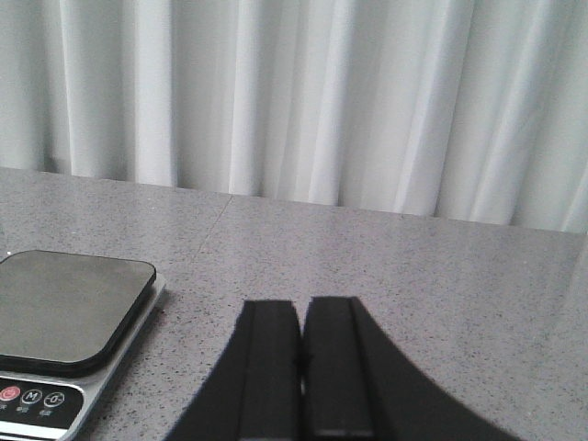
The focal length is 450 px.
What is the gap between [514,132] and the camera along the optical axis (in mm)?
674

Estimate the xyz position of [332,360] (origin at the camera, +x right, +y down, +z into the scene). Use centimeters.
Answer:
(0.8, 2.9, 8.6)

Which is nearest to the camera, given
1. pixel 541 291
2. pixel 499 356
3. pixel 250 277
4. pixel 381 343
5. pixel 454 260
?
pixel 381 343

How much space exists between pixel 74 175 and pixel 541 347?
0.695 meters

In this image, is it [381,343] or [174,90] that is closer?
[381,343]

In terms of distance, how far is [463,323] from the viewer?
0.455m

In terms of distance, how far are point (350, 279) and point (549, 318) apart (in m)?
0.210

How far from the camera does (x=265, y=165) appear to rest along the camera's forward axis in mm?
735

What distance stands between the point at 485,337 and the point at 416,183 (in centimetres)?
32.8

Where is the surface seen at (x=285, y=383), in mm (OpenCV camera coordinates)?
(-1, 30, 77)

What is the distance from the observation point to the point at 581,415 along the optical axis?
1.157 ft

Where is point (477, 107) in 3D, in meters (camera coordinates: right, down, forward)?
(0.279, -0.154, 0.684)

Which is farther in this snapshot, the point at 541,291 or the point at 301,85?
the point at 301,85

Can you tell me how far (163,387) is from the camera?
13.38 inches

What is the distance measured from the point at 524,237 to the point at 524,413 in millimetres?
389

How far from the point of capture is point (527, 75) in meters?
0.640

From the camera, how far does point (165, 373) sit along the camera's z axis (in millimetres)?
353

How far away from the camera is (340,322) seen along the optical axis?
99 millimetres

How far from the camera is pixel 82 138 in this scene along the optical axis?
0.724 m

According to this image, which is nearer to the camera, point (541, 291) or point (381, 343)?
point (381, 343)

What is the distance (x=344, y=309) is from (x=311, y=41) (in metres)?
0.617

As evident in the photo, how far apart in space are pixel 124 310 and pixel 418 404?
1.095 ft

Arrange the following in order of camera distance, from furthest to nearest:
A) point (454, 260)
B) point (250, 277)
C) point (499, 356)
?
point (454, 260) → point (250, 277) → point (499, 356)
